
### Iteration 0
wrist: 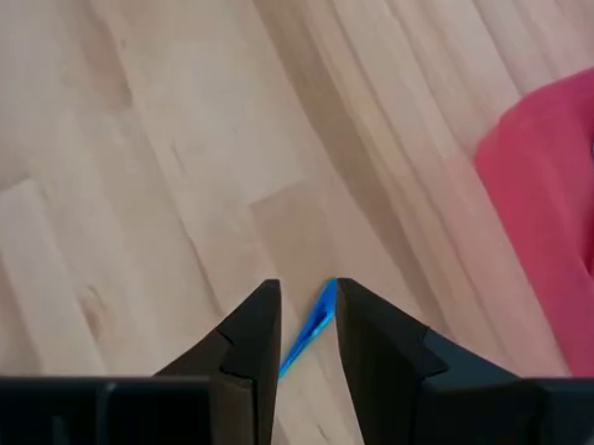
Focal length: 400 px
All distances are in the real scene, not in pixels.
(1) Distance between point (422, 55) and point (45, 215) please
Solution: around 29.6 cm
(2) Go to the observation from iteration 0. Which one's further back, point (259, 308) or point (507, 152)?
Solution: point (507, 152)

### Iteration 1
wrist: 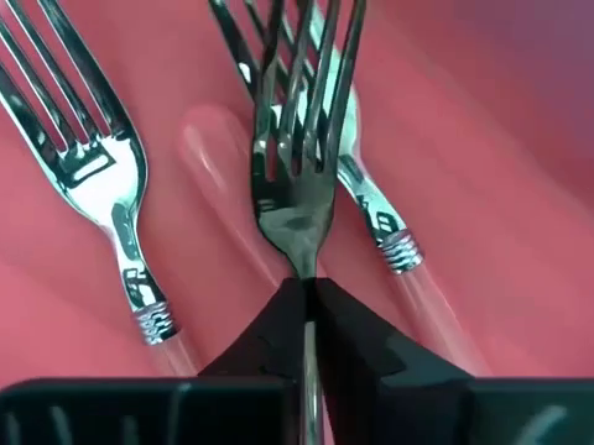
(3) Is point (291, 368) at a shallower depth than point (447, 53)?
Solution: yes
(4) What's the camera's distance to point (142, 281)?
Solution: around 10.5 cm
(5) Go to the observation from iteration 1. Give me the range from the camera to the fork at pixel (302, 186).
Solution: around 10.5 cm

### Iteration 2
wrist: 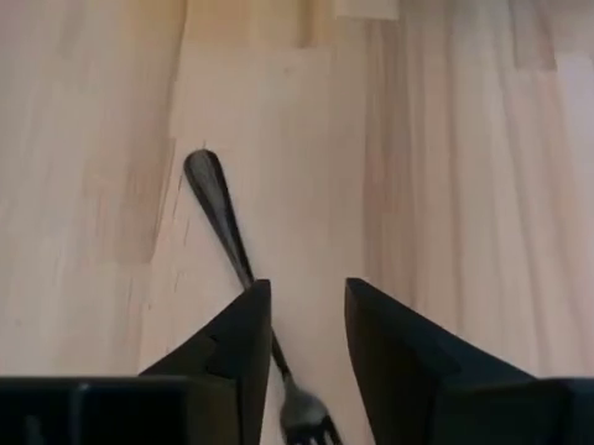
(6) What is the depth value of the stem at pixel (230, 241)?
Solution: around 21.1 cm
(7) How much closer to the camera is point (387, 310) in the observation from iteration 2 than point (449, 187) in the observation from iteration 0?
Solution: 19.9 cm
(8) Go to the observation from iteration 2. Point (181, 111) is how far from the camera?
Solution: around 23.1 cm
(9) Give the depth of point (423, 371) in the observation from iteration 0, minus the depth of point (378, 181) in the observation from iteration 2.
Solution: -16.5 cm
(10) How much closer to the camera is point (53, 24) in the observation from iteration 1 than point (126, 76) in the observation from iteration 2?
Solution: 14.0 cm
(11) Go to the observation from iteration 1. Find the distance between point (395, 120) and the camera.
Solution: around 11.1 cm
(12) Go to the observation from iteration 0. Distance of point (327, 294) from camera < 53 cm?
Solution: yes
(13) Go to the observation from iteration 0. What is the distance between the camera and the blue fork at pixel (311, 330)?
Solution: around 27.3 cm
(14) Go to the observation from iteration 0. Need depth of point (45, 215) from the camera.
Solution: around 27.9 cm
